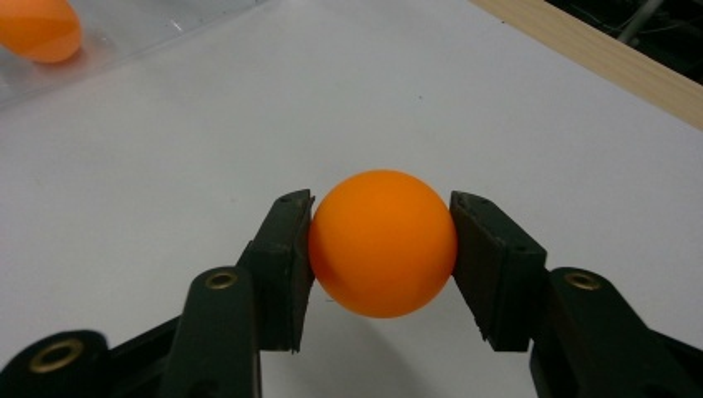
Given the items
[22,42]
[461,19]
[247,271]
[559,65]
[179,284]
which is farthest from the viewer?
[461,19]

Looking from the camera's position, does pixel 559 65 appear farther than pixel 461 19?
No

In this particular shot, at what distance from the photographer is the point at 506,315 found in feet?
0.238

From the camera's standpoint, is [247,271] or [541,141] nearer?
[247,271]

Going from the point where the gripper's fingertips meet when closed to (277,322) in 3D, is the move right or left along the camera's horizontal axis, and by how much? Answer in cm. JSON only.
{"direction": "left", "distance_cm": 2.4}

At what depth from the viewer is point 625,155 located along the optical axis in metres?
0.205

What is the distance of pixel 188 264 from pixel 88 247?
4.4cm

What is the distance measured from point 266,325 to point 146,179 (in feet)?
0.438

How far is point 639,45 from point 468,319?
1.663 meters

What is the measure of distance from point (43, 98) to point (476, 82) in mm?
249

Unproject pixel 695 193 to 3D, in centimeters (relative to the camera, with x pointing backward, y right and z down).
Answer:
(-19.5, 18.8, -0.3)

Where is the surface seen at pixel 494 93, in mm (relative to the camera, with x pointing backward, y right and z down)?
(-224, 90, -65)

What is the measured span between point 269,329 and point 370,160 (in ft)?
0.422

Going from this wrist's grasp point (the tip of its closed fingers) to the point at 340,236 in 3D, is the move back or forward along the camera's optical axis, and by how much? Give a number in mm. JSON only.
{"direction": "back", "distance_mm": 32}

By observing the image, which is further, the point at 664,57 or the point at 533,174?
the point at 664,57

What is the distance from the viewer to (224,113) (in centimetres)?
19.8

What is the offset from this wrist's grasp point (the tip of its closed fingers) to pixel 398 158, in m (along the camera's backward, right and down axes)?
(-0.079, 0.017, -0.028)

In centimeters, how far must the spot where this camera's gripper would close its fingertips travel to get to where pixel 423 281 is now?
3.5

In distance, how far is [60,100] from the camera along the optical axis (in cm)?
19.4

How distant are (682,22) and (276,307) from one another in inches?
71.23

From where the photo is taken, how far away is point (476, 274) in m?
0.081

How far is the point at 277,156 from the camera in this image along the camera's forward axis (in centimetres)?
18.6

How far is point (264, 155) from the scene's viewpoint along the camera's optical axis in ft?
0.611

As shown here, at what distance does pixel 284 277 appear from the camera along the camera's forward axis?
7.0 centimetres

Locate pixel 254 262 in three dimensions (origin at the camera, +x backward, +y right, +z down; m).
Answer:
(-0.070, -0.019, 0.013)

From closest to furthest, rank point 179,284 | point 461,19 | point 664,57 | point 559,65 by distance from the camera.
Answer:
point 179,284 < point 559,65 < point 461,19 < point 664,57

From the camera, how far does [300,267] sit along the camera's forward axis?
0.079 meters
